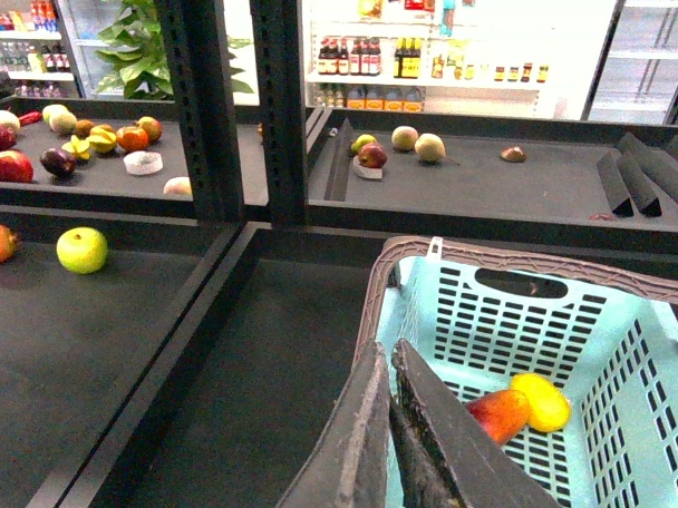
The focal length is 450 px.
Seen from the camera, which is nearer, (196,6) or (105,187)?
(196,6)

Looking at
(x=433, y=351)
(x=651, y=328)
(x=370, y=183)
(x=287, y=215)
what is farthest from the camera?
(x=370, y=183)

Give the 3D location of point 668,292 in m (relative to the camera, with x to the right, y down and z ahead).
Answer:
(0.235, 0.028, 0.312)

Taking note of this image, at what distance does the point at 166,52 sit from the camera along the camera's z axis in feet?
2.346

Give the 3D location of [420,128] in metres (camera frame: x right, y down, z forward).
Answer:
(0.289, -0.441, 1.568)

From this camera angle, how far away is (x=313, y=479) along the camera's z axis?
6.4cm

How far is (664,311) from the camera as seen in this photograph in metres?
0.450

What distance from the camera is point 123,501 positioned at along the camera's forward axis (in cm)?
46.4

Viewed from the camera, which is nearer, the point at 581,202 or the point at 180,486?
the point at 180,486

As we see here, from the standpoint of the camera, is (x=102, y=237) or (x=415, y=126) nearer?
(x=102, y=237)

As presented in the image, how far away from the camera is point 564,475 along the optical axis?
1.613ft

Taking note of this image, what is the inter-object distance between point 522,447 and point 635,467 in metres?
0.126

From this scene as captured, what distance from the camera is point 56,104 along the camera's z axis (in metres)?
1.686

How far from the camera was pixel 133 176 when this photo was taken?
125.1 cm

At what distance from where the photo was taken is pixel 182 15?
0.680 metres

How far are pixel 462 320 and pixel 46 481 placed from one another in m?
0.494

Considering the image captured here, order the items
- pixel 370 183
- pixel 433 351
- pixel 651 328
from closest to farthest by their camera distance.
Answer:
1. pixel 651 328
2. pixel 433 351
3. pixel 370 183

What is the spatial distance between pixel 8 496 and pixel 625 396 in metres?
0.673

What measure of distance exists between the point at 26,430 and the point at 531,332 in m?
0.646

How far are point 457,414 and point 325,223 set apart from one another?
86.9 cm

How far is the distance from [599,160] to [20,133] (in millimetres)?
1919

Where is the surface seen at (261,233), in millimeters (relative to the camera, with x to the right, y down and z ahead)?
(-149, -40, 863)

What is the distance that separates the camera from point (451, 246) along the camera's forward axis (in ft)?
1.157
